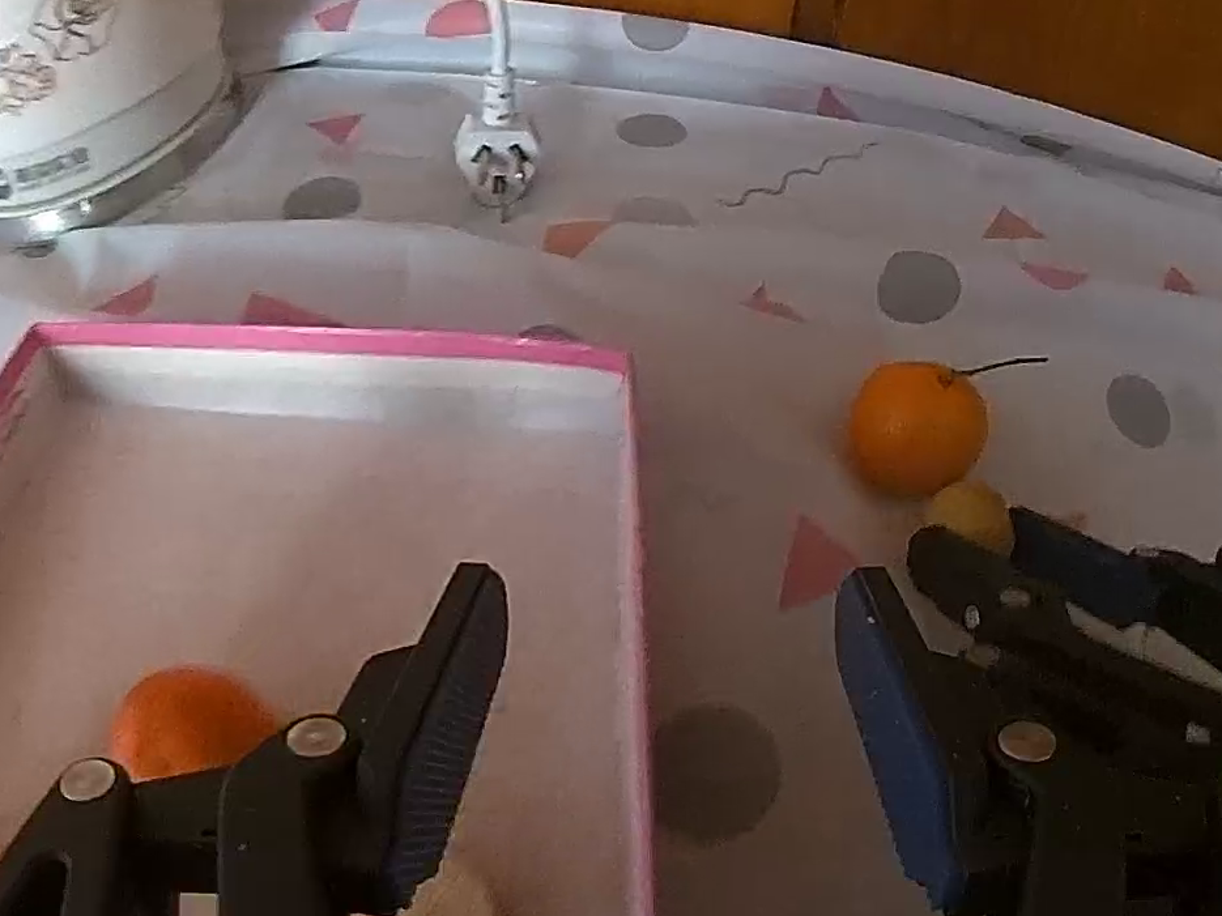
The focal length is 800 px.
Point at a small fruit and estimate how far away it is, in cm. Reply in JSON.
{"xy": [918, 417], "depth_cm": 20.9}
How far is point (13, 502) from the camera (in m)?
0.171
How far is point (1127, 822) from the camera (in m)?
0.060
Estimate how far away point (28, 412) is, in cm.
18.1
